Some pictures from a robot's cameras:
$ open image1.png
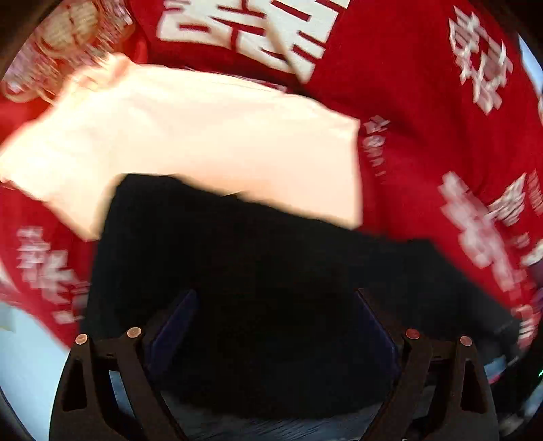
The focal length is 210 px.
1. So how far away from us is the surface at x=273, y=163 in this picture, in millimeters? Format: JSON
{"estimate_mm": 225}
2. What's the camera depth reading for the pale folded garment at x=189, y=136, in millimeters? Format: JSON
{"estimate_mm": 210}
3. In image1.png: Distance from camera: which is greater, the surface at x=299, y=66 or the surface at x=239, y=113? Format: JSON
{"estimate": "surface at x=299, y=66"}
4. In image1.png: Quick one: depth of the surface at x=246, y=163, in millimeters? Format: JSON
{"estimate_mm": 214}
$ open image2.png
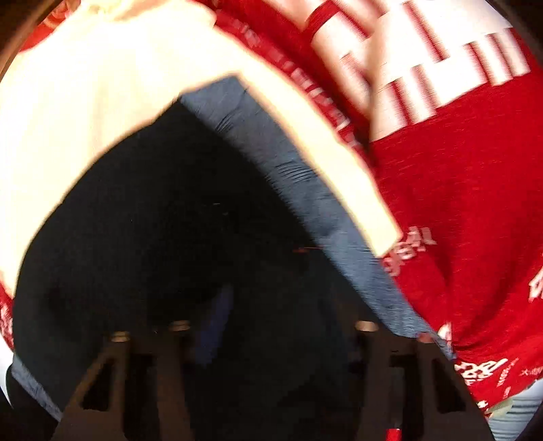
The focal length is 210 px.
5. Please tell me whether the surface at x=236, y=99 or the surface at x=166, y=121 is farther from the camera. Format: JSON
{"estimate": "surface at x=236, y=99"}
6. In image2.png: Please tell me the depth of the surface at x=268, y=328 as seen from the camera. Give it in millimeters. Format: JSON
{"estimate_mm": 137}
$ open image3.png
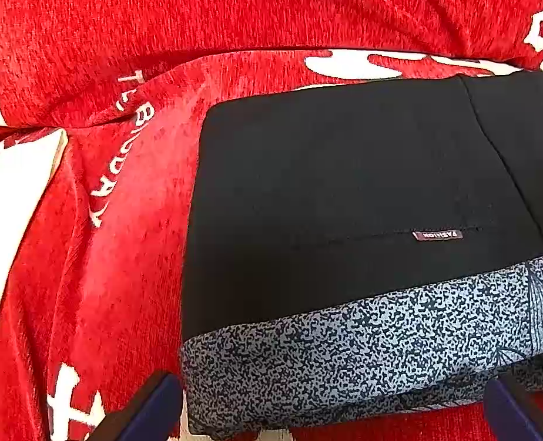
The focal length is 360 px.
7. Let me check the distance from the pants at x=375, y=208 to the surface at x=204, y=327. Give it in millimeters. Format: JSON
{"estimate_mm": 88}
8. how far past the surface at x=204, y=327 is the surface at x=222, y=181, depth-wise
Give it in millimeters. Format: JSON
{"estimate_mm": 47}
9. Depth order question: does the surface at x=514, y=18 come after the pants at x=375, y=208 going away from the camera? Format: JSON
{"estimate": true}
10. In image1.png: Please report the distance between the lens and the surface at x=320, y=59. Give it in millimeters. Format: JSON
{"estimate_mm": 286}
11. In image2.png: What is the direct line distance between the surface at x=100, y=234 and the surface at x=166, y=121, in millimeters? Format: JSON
{"estimate_mm": 92}
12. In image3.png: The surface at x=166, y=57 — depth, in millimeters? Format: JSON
{"estimate_mm": 364}
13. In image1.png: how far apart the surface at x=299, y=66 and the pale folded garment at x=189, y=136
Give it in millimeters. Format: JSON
{"estimate_mm": 262}
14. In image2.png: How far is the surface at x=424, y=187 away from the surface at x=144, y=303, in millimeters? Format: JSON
{"estimate_mm": 307}
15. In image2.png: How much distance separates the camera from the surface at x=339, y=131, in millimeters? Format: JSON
{"estimate_mm": 221}
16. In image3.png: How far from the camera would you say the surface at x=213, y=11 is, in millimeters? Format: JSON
{"estimate_mm": 327}
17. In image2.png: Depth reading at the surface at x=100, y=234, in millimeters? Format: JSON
{"estimate_mm": 97}
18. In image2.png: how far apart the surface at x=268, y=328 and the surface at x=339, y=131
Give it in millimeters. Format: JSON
{"estimate_mm": 221}
